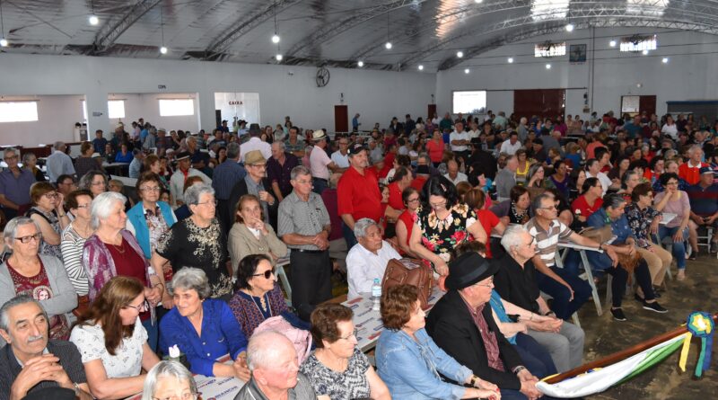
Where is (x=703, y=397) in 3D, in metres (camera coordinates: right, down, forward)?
(2.46, 1.41, 4.23)

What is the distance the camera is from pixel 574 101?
25.2m

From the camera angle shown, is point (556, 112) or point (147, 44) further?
point (556, 112)

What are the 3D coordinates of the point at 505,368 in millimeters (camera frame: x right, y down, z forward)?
(883, 1016, 3562)

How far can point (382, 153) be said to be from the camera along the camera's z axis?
12.6 meters

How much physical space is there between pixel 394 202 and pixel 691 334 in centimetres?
408

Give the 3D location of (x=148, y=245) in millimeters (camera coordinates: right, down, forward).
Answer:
(-1586, 345, 4461)

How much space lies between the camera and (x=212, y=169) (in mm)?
9453

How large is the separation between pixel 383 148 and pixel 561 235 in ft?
26.4

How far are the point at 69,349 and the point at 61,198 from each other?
116 inches

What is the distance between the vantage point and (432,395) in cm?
306

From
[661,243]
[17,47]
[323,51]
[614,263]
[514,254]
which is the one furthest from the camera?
[323,51]

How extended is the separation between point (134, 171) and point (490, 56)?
20641 mm

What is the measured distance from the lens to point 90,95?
1573 centimetres

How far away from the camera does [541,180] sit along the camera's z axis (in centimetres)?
773

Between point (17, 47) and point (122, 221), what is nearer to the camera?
point (122, 221)

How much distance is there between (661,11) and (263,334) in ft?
71.4

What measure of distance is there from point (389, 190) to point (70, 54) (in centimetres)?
1182

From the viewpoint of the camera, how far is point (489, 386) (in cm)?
320

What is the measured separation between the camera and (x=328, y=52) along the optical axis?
21000 millimetres

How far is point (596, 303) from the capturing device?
5.79m

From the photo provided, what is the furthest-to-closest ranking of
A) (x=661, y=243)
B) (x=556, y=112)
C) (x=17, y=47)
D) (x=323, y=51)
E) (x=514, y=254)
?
(x=556, y=112), (x=323, y=51), (x=17, y=47), (x=661, y=243), (x=514, y=254)

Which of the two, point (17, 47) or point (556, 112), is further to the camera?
point (556, 112)
